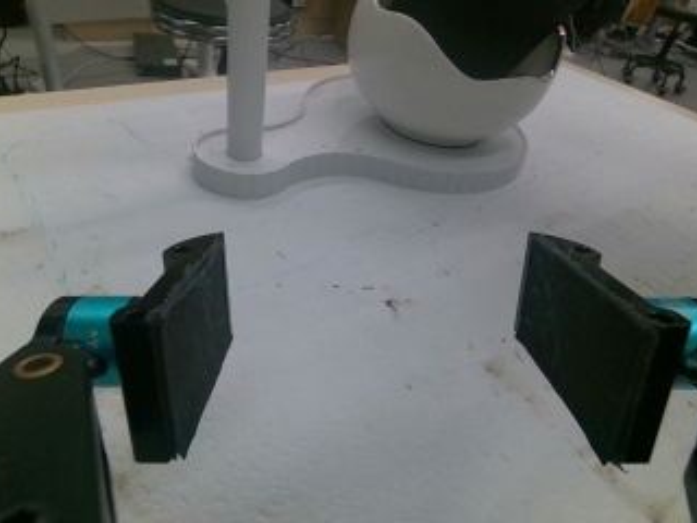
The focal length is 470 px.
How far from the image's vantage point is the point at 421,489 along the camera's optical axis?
154 mm

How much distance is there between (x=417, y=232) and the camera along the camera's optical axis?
26.6cm

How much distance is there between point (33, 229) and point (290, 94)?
0.683 ft

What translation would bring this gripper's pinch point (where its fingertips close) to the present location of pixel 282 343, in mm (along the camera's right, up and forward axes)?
(-33, -25, 76)

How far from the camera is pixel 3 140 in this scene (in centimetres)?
26.7

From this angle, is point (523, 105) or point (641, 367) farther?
point (523, 105)

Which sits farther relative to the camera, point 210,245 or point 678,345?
point 210,245

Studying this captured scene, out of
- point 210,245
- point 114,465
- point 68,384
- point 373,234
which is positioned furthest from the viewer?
point 373,234

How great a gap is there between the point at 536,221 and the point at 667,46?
3687 mm

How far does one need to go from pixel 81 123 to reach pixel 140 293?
16.6 centimetres

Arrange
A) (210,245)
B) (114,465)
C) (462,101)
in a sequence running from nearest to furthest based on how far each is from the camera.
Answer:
(210,245) < (114,465) < (462,101)

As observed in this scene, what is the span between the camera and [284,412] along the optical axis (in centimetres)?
16.6

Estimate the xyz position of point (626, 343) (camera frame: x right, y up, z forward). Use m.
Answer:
(0.045, -0.013, 0.078)

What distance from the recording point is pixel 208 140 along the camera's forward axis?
0.280 metres

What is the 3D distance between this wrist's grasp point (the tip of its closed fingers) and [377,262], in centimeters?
12.6

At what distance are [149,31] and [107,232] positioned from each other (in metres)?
2.369

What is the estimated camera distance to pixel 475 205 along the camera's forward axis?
29.9 cm

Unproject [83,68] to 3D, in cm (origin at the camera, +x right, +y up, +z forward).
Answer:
(-108.4, 79.0, 189.0)

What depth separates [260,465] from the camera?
15.1 centimetres

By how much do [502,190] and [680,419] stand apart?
0.170 metres

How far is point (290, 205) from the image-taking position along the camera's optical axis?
10.43 inches

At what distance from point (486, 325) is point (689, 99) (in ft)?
11.754

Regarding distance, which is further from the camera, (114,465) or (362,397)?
(362,397)

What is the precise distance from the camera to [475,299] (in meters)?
0.231

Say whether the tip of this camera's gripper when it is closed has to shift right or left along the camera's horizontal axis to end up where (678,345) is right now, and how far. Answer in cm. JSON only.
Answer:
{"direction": "right", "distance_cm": 4.4}

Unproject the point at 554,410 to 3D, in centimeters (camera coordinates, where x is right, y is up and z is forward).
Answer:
(8.1, -5.9, 18.7)

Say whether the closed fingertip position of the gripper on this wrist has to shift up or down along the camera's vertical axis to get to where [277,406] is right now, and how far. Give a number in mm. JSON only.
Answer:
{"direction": "down", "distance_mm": 44}
